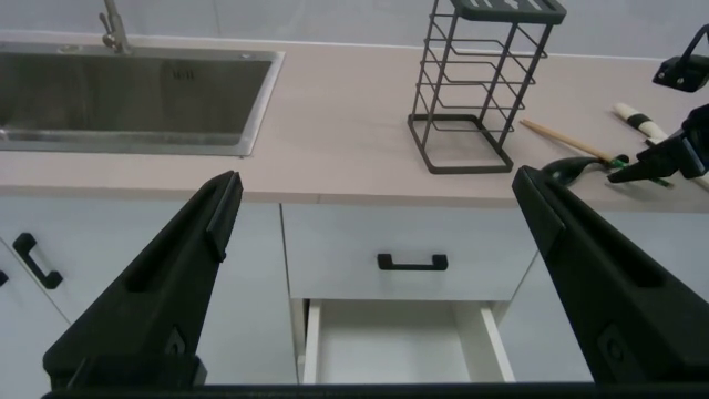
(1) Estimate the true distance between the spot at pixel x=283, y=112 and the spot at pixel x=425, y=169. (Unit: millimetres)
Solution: about 255 millimetres
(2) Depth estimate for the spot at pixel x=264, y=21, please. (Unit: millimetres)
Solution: about 850 millimetres
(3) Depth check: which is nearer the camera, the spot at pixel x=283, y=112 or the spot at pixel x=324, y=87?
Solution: the spot at pixel x=283, y=112
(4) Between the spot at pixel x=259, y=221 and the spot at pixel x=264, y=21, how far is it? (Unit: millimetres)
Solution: about 594 millimetres
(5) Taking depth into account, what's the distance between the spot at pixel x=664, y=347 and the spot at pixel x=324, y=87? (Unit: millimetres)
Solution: about 672 millimetres
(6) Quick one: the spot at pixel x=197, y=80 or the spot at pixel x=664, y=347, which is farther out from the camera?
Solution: the spot at pixel x=197, y=80
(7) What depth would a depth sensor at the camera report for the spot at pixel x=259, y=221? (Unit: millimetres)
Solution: about 472 millimetres
